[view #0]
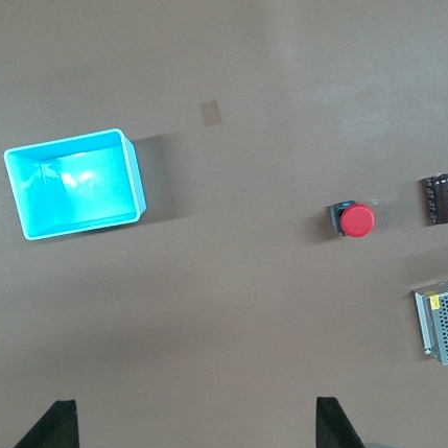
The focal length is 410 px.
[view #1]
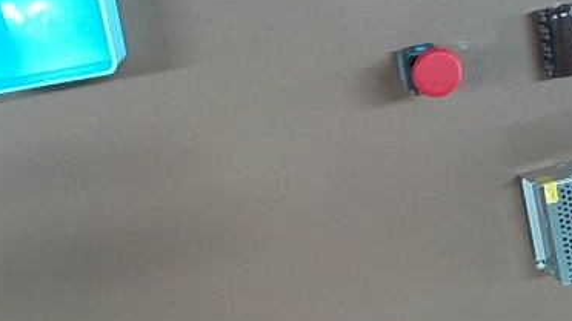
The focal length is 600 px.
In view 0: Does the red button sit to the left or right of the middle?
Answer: right
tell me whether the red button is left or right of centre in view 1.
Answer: right
